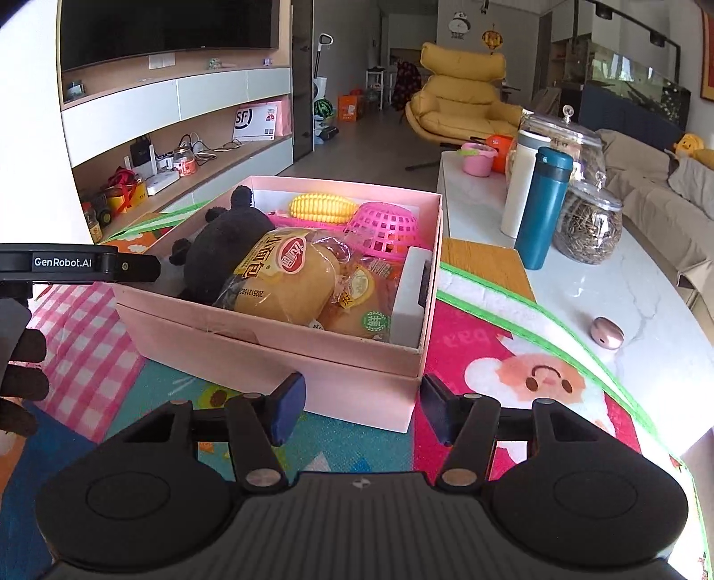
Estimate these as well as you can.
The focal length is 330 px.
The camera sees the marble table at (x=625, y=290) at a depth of 51 cm.
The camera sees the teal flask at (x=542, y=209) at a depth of 48 cm.
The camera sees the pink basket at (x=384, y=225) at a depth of 25 cm.
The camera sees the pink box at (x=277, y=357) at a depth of 14 cm.
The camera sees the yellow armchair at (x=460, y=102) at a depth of 197 cm.
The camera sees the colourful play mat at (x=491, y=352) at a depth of 23 cm.
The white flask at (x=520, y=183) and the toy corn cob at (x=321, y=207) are 47 cm apart.
